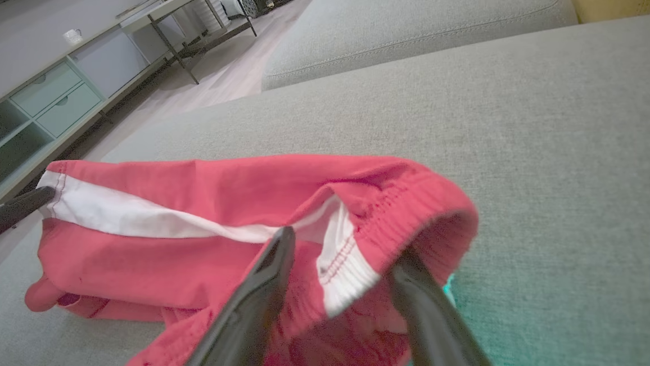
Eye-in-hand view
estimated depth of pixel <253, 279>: 8.2 cm.
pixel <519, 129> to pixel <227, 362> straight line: 19.5 cm.
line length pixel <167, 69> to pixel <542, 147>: 320.3 cm.
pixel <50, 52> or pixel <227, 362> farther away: Pixel <50, 52>.
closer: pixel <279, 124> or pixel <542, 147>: Pixel <542, 147>.
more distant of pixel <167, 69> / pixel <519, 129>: Pixel <167, 69>.
